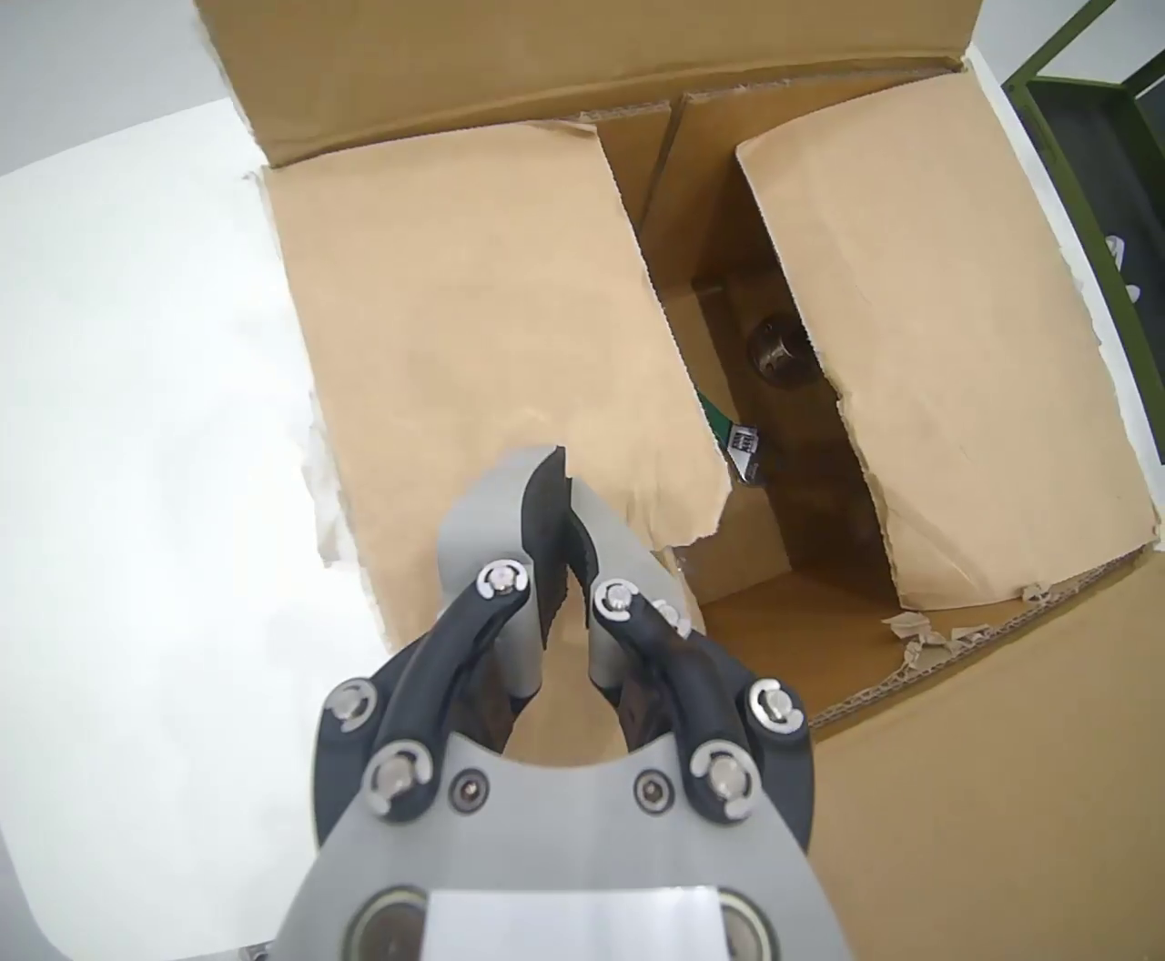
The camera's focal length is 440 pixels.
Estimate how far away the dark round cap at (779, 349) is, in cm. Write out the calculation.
Real size ~ 5.5 cm
Edge pixels: (768, 318), (794, 388)
Apparent size = sqrt((794 - 768)**2 + (388 - 318)**2) = 75 px
Depth = focal length * real size / apparent size = 440 * 5.5 / 75 = 32.3 cm
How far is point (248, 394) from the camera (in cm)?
28.3
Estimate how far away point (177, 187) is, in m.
0.291
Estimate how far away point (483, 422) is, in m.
0.146
